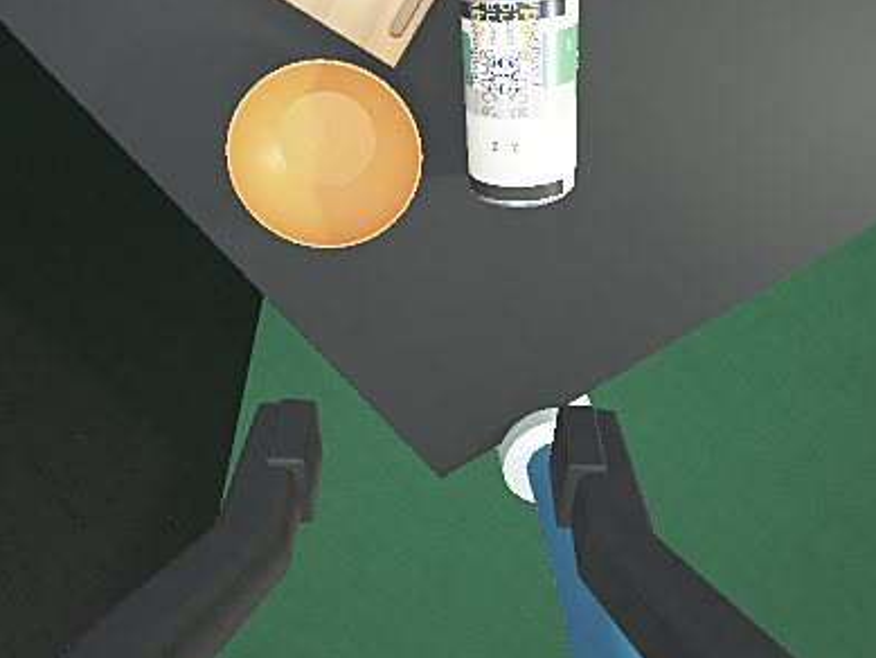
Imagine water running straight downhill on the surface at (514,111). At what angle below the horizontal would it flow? 17 degrees
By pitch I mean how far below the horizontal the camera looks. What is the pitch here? 58 degrees
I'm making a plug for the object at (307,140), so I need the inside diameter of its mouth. 11 cm
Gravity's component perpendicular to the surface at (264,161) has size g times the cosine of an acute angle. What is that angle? 44 degrees
